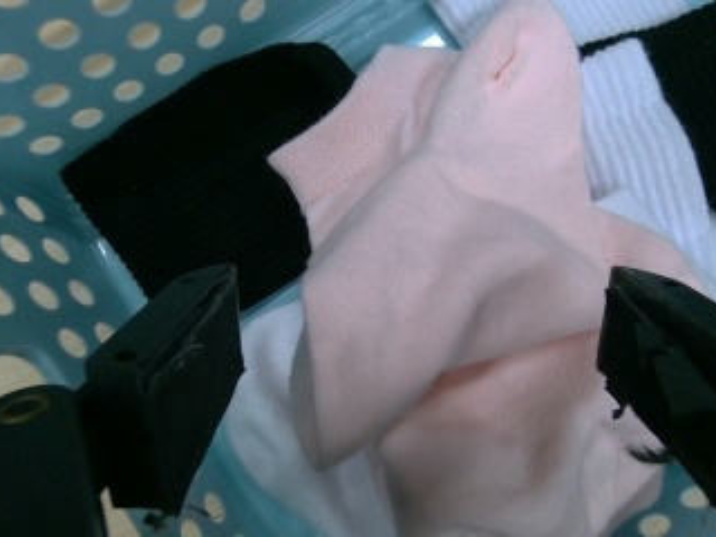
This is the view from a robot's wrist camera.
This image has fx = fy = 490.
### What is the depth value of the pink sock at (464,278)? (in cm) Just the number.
10.7

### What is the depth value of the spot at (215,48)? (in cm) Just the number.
15.4

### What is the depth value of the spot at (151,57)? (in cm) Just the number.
14.2

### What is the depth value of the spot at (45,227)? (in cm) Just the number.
15.2

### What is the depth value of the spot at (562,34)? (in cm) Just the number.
13.3

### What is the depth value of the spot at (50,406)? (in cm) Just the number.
6.6

